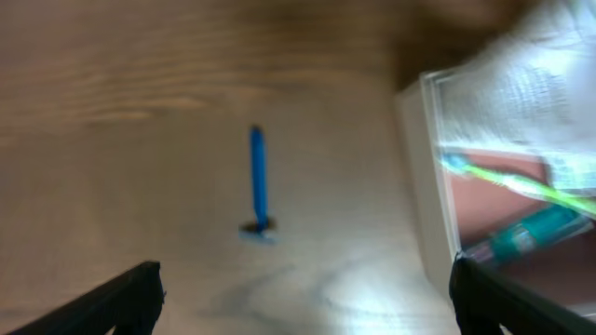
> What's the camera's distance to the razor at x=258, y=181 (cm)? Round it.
It's about 32 centimeters away.
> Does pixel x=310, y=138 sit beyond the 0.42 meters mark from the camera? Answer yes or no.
no
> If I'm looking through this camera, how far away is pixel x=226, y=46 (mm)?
Approximately 311 millimeters.
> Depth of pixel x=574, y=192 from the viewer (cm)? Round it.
Roughly 28 centimeters from the viewpoint.
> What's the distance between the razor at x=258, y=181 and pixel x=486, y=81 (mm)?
Roughly 246 millimeters.
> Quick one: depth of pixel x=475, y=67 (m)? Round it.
Approximately 0.29 meters.
